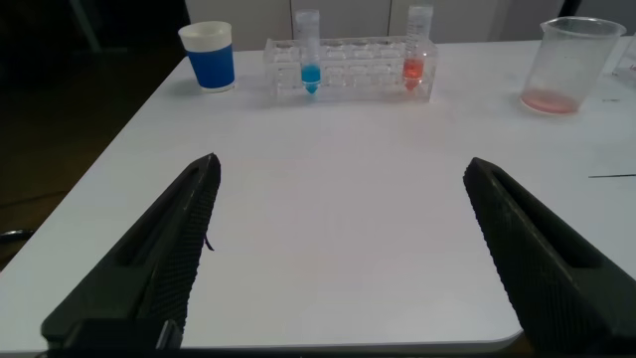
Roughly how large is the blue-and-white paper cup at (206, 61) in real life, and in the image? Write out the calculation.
Actual span ≈ 10.7 cm
Endpoints: (204, 22), (209, 91)
Span in pixels = √((209 - 204)² + (91 - 22)²) = 69 px
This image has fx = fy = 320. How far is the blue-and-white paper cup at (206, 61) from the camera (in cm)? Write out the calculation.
Depth = focal length · actual span / span in pixels = 320 · 10.7 / 69 = 49.6 cm
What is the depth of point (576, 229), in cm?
28.3
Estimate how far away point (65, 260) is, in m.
0.280
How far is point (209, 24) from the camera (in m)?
0.503
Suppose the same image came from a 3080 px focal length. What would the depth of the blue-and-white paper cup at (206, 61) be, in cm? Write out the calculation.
Depth = focal length · actual span / span in pixels = 3080 · 10.7 / 69 = 477.6 cm
